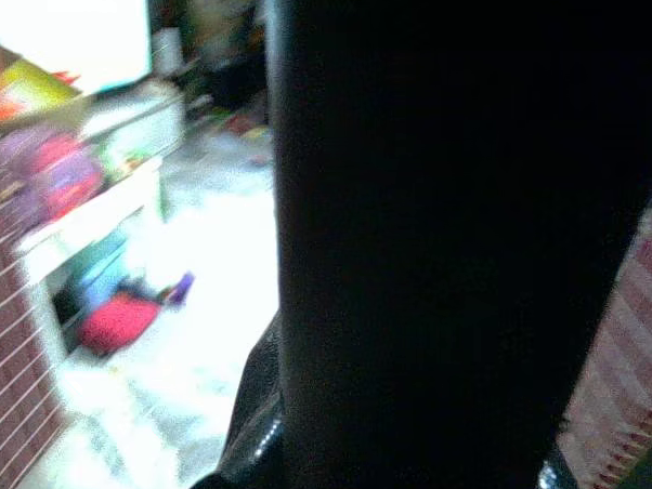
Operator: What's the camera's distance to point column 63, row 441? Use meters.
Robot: Roughly 0.878 meters.
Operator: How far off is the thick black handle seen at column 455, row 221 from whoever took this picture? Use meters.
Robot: Roughly 0.047 meters.
